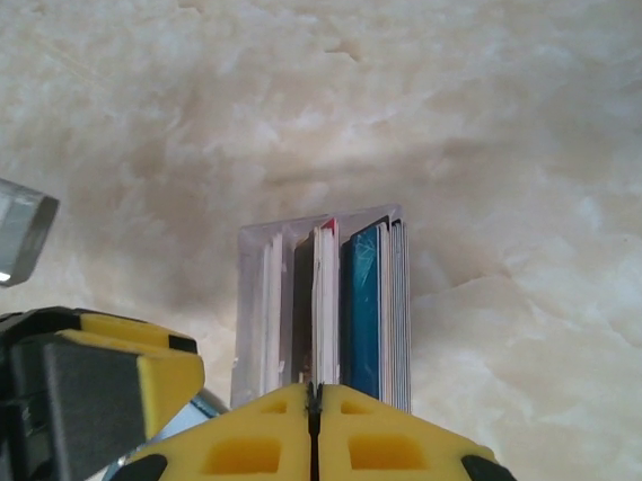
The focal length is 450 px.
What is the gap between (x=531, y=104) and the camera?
25.1 centimetres

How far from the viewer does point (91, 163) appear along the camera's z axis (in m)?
0.385

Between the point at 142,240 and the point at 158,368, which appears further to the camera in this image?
the point at 142,240

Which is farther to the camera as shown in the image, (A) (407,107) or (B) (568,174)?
(A) (407,107)

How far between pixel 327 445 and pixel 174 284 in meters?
0.282

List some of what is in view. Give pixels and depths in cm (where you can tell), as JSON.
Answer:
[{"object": "clear stand", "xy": [255, 303]}, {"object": "credit cards", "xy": [361, 303], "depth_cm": 20.1}]

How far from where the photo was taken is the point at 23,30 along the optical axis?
0.464 meters

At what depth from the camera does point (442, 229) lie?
258 millimetres

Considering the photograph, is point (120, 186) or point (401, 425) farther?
point (120, 186)

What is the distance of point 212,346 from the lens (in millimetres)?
304

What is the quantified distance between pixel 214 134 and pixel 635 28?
0.270 metres

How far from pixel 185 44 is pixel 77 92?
0.418ft

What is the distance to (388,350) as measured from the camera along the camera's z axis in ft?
0.619

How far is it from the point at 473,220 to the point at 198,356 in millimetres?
165

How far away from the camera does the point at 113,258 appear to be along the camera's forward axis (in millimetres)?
354

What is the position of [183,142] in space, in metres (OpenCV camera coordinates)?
(-0.108, -0.077, 0.347)

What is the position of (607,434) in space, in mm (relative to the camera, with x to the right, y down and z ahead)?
(136, 92, 211)

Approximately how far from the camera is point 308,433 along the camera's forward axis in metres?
0.070
